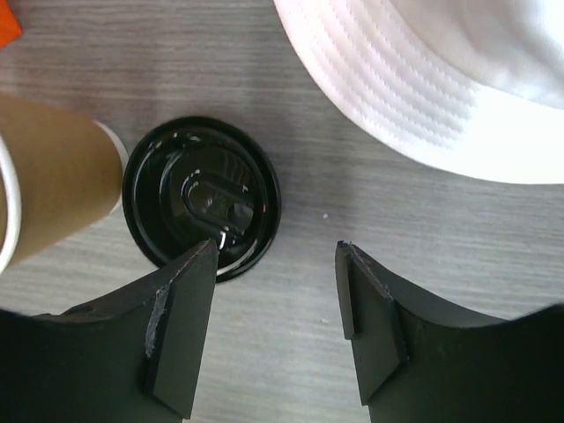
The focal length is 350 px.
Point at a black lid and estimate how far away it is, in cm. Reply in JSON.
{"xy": [200, 182], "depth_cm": 19.2}
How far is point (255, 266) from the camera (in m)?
0.21
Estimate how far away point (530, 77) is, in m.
0.11
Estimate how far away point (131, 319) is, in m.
0.07
